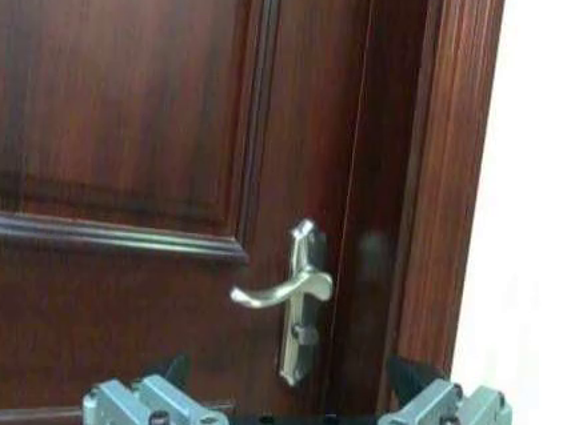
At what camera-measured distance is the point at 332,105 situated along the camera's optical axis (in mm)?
512

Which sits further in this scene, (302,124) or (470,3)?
(302,124)

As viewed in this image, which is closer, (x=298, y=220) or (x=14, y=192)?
(x=14, y=192)

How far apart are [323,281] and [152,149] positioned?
0.681 feet

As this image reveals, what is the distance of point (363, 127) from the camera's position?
51.3 centimetres

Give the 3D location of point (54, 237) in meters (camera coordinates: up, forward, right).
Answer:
(-0.018, 0.405, -0.220)

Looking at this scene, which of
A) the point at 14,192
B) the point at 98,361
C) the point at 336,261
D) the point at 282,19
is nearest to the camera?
the point at 14,192

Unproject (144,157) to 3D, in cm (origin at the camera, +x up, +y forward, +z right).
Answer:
(4.2, 43.6, -14.2)

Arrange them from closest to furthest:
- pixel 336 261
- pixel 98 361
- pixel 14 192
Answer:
pixel 14 192, pixel 98 361, pixel 336 261

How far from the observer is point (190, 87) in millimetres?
449

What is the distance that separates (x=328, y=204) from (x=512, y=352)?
262 mm

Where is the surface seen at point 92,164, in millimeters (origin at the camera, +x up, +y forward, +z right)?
(36, 417, -187)

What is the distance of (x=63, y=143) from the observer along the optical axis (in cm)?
40.6

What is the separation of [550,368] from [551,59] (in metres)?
0.290

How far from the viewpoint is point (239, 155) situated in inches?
18.68

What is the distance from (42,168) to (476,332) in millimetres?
482

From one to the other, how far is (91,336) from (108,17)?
236 mm

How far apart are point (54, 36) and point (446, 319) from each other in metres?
0.437

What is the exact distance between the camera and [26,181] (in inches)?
15.56

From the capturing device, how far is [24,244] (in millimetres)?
395

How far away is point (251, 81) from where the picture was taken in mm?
473

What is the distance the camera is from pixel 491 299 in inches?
20.13

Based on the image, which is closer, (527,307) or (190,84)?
(190,84)
